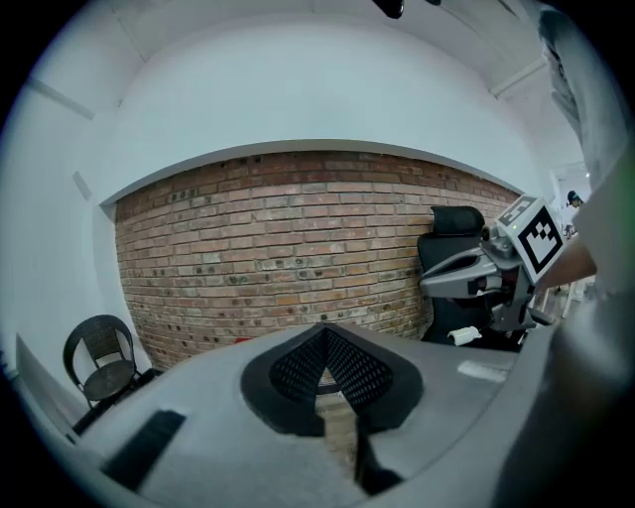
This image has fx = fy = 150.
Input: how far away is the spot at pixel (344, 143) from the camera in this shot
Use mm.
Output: 564 mm
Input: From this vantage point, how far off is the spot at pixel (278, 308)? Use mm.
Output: 708 mm
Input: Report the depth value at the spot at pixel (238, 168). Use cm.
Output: 63.3 cm
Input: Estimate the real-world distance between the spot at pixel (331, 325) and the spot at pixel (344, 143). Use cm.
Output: 70.6 cm
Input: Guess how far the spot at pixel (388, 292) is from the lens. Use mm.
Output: 763 mm
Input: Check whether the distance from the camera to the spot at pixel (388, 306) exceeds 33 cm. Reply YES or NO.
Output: YES
